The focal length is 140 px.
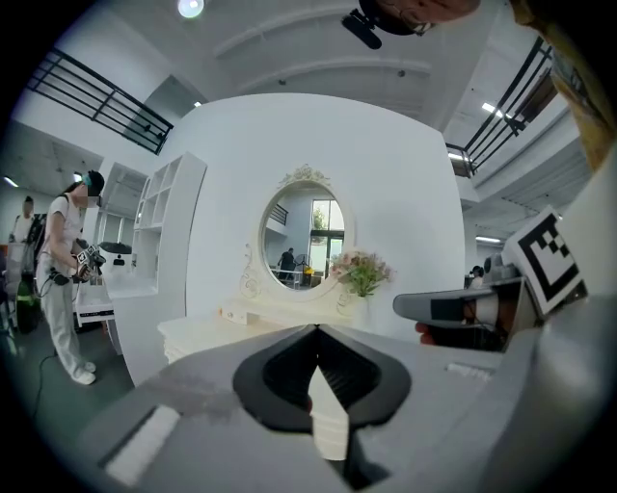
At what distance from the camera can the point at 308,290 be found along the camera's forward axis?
0.65 m

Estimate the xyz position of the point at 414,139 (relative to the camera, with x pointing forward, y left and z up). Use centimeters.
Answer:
(63.1, -61.4, 65.6)

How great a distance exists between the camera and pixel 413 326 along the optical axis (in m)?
0.54

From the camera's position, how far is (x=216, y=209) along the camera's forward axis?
93.1 centimetres

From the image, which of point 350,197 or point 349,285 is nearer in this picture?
point 349,285

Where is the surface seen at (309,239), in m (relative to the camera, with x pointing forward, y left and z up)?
(0.719, 0.004, 0.048)

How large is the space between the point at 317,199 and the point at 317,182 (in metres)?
0.09

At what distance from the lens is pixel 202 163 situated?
40.64 inches

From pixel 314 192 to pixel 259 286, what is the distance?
1.906 ft

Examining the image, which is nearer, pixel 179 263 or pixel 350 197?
pixel 350 197

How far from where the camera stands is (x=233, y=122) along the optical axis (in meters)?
1.08

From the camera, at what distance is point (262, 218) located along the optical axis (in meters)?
0.76

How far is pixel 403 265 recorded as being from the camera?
1.924ft

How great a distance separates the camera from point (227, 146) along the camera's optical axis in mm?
1026

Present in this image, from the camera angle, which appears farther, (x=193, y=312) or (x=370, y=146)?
(x=193, y=312)

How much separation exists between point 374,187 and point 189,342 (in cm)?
104.0

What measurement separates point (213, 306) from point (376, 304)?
3.263 ft
